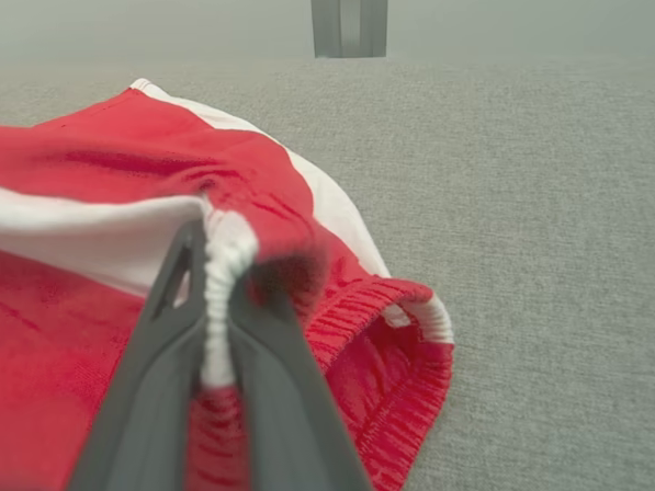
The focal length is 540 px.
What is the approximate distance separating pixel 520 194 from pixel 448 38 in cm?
49.2

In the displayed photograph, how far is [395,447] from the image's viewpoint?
0.641 feet

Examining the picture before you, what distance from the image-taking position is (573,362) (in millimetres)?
222

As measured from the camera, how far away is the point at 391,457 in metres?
0.193

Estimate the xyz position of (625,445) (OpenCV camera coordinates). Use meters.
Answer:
(0.092, 0.063, 0.202)

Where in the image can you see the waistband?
(385, 317)

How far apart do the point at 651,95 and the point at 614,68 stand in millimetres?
46

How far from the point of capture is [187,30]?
0.735m

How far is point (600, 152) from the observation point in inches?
12.35

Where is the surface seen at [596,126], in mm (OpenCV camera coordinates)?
(146, -67, 335)

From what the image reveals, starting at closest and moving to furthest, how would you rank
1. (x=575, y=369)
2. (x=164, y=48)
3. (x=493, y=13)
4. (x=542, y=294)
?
(x=575, y=369)
(x=542, y=294)
(x=493, y=13)
(x=164, y=48)

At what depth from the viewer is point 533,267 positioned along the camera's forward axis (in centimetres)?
25.3

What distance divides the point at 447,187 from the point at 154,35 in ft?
2.019

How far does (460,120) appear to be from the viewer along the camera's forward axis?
1.132 ft

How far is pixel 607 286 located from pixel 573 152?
9.5cm

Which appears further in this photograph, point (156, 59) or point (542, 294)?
point (156, 59)

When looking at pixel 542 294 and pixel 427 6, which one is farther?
pixel 427 6

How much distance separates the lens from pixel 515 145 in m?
0.322
